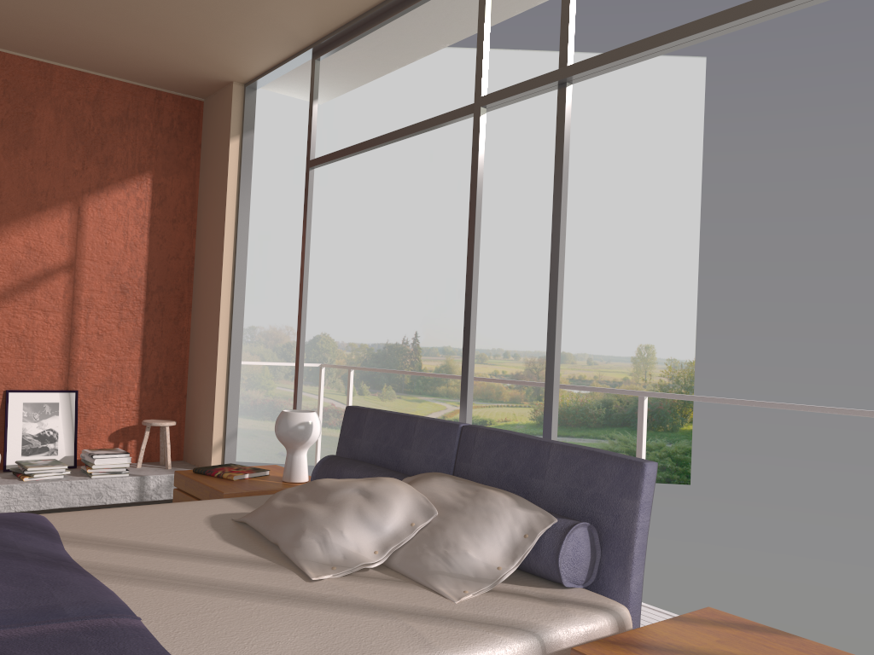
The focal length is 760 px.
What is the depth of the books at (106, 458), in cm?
526.6
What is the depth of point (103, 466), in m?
5.252
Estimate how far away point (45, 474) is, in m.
5.037
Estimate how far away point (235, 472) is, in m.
3.777
